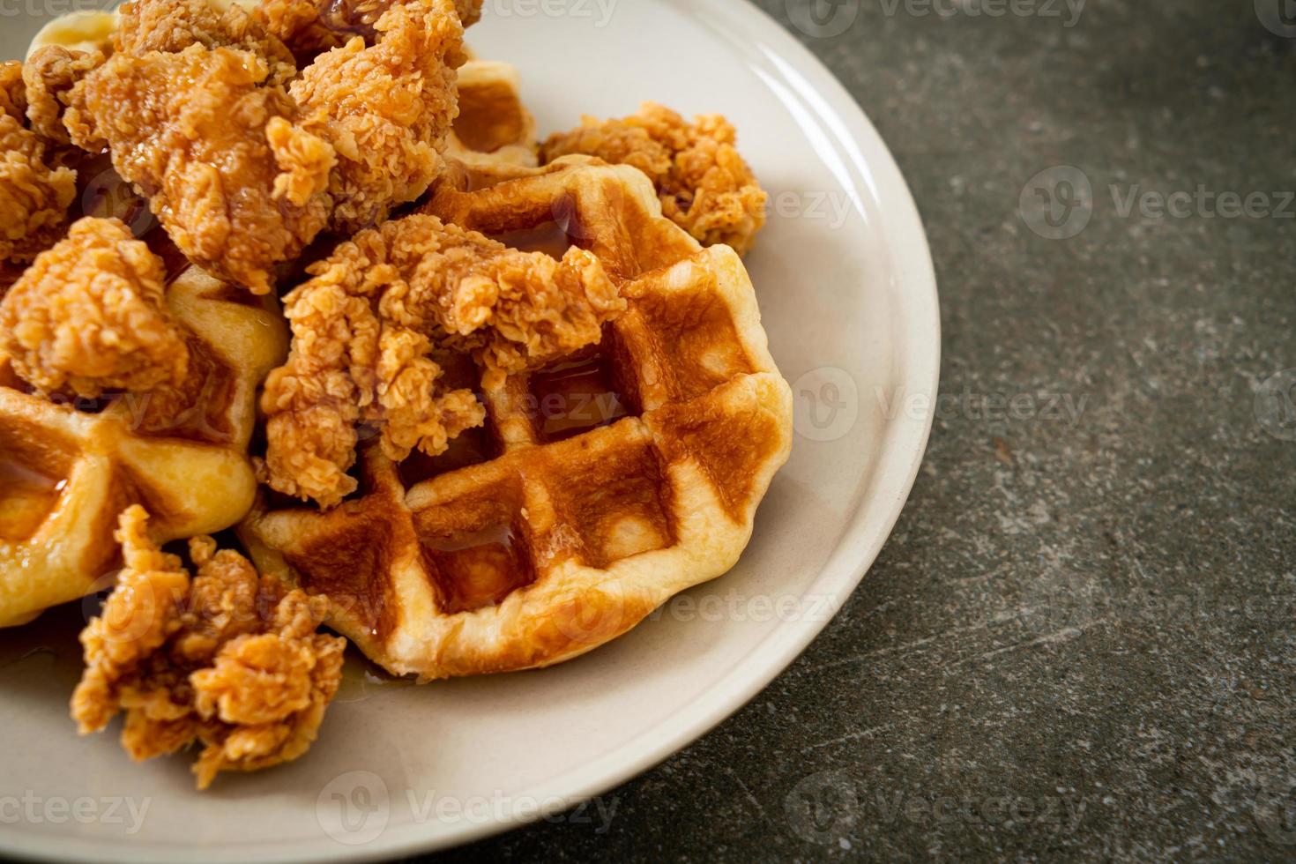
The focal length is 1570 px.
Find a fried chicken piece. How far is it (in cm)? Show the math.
Pixel: (399, 331)
Opposite edges: (267, 425), (586, 251)
Apparent size = √((586 - 267)² + (425 - 251)²) = 363 px
Physical size ≈ 6.2 cm
Distance = focal length · physical size / apparent size = 1570 · 6.2 / 363 = 26.8 cm
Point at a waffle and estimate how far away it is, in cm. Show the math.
Pixel: (560, 456)
Opposite edges: (377, 662), (735, 254)
Apparent size = √((735 - 377)² + (662 - 254)²) = 543 px
Physical size ≈ 10.0 cm
Distance = focal length · physical size / apparent size = 1570 · 10.0 / 543 = 28.9 cm
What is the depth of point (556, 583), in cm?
27.4
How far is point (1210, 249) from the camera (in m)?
0.405
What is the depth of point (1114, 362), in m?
0.381
